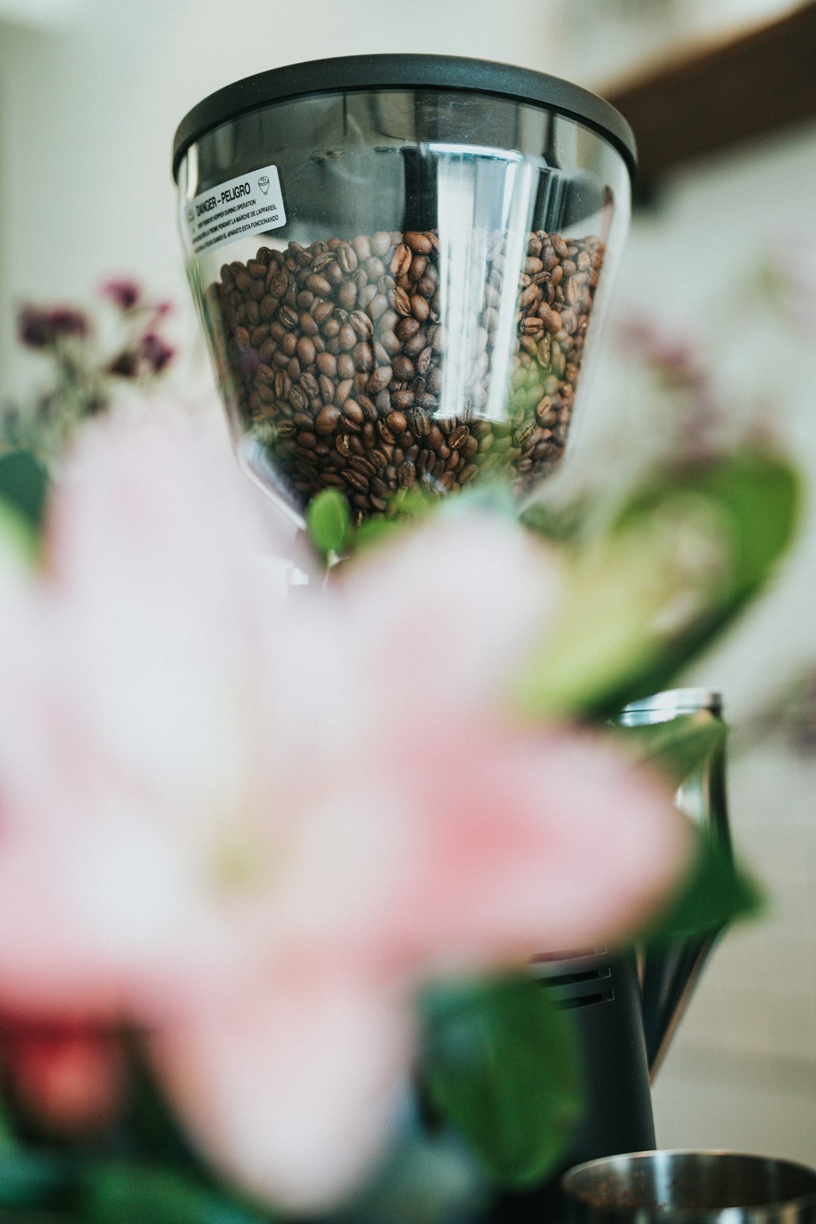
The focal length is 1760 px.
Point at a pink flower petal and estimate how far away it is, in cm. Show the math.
Pixel: (290, 1081)
Opposite edges: (180, 1113), (410, 1046)
Apparent size = √((410 − 180)² + (1113 − 1046)²) = 240 px
True size ≈ 4.1 cm
Depth = focal length × true size ÷ apparent size = 1760 × 4.1 ÷ 240 = 30.1 cm
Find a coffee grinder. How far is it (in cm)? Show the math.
Pixel: (431, 355)
Opposite edges: (345, 64), (653, 1143)
Apparent size = √((653 − 345)² + (1143 − 64)²) = 1122 px
True size ≈ 38.7 cm
Depth = focal length × true size ÷ apparent size = 1760 × 38.7 ÷ 1122 = 60.7 cm
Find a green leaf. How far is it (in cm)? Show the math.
Pixel: (662, 584)
Opposite edges: (530, 714), (784, 462)
Apparent size = √((784 − 530)² + (714 − 462)²) = 358 px
True size ≈ 6.6 cm
Depth = focal length × true size ÷ apparent size = 1760 × 6.6 ÷ 358 = 32.4 cm
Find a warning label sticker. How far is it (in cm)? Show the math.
Pixel: (235, 209)
Opposite edges: (189, 233), (279, 187)
Apparent size = √((279 − 189)² + (233 − 187)²) = 101 px
True size ≈ 3.5 cm
Depth = focal length × true size ÷ apparent size = 1760 × 3.5 ÷ 101 = 61.0 cm
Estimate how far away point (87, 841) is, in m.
0.31
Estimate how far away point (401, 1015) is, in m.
0.31
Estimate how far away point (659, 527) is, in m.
0.34
